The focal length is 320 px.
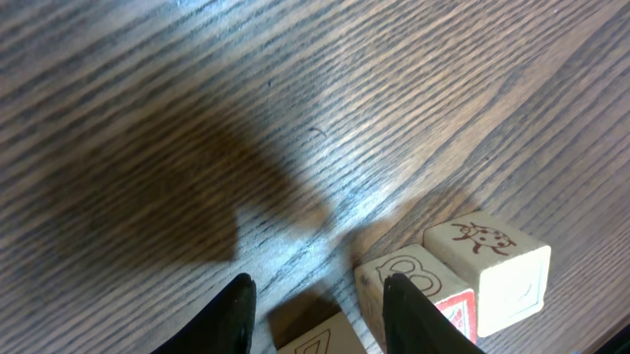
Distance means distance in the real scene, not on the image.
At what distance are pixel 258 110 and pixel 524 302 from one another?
0.373 ft

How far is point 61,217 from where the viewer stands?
0.285 feet

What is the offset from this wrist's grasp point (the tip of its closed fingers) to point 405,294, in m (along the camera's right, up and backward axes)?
(0.023, 0.005, 0.017)

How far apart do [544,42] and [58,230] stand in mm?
173

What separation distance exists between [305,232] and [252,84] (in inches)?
2.06

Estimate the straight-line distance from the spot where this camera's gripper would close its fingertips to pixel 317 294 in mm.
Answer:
29

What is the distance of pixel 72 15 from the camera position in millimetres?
75

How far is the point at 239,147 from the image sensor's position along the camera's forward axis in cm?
9.6

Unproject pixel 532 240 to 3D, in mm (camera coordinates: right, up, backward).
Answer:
(75, -22, -110)

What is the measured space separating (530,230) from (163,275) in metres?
0.156

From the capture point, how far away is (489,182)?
0.131 m

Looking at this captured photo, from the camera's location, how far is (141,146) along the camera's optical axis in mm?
88

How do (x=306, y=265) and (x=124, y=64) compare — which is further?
(x=306, y=265)

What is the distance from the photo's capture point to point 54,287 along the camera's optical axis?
92 mm

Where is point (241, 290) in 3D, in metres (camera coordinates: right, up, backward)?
(-0.019, -0.029, -0.081)

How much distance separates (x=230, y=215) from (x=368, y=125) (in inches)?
2.12

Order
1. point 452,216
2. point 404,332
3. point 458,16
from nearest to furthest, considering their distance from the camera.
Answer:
point 404,332
point 458,16
point 452,216

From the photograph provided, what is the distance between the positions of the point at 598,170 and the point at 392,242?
0.112m

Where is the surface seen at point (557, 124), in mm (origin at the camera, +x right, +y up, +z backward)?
(102, 23, -133)

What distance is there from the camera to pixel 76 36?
0.076m

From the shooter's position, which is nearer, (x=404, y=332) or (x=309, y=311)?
(x=404, y=332)

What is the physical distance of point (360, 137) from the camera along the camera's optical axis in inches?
4.22

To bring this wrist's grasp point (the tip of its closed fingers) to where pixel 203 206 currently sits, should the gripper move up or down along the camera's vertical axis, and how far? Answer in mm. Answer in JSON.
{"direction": "up", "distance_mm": 25}

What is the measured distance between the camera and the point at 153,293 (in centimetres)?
10.2

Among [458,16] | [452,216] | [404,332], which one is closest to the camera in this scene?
[404,332]

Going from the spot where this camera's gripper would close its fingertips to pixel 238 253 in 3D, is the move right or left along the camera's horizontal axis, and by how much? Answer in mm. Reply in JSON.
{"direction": "left", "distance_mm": 25}

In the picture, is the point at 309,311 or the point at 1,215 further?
the point at 309,311
